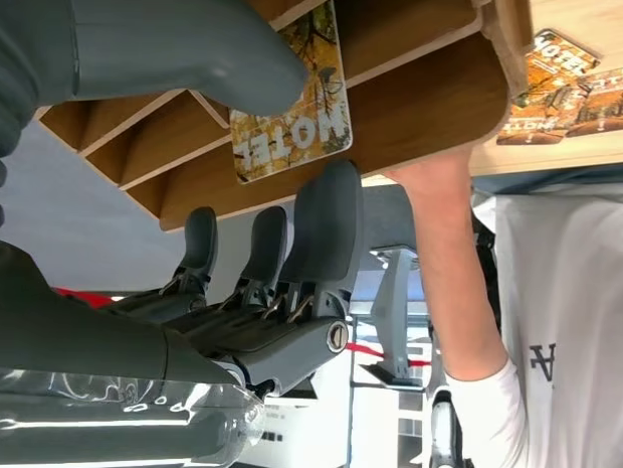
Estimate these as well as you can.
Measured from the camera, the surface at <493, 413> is 532 mm away.
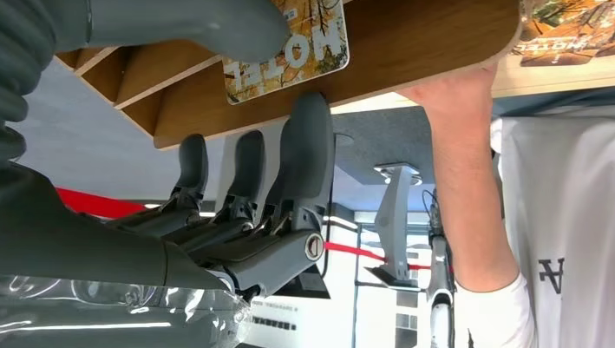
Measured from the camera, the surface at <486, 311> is 500 mm away.
